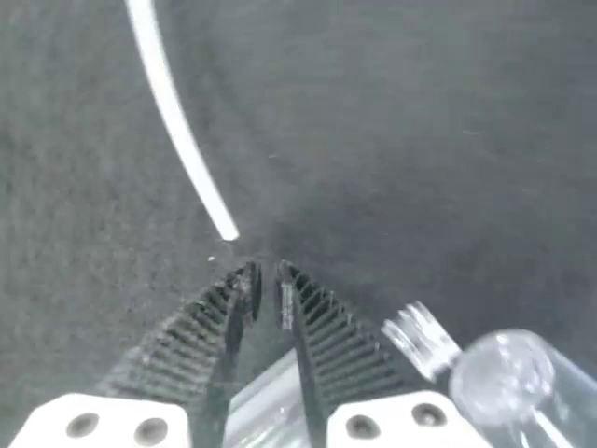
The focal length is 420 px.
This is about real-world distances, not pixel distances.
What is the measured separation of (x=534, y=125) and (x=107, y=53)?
5.25 inches

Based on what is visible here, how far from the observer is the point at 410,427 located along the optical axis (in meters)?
0.07

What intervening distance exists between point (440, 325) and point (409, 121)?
0.249 feet

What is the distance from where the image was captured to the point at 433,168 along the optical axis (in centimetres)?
13.7

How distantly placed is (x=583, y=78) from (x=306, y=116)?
0.290ft

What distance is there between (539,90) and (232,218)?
10.7 cm

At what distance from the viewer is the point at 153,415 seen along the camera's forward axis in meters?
0.07

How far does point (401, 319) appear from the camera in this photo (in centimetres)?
15.5

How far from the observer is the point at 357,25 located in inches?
4.86

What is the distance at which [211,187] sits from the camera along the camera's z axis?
0.451ft

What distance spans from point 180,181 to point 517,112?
11.0cm

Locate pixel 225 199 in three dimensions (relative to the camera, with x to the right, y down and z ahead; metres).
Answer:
(-0.027, -0.008, 0.139)

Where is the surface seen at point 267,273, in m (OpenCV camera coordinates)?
(-0.014, 0.017, 0.148)

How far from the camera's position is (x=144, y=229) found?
0.14m

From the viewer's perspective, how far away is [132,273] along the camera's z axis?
14.6 centimetres

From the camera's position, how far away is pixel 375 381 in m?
0.09

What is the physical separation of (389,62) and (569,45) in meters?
0.06

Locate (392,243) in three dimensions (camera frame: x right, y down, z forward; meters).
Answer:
(0.030, 0.007, 0.146)
